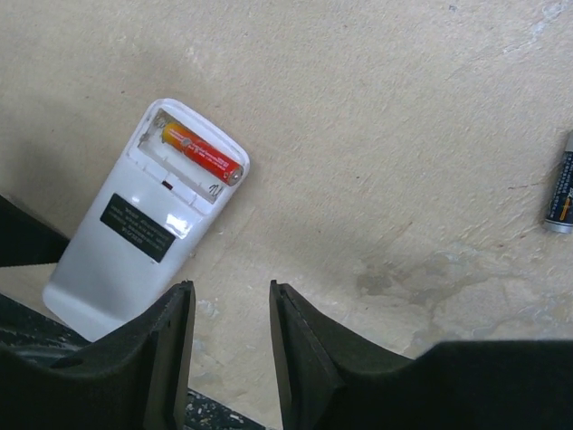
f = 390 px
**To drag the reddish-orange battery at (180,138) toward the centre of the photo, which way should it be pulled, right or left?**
Right.

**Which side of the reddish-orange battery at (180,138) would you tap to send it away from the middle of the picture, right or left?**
Right.

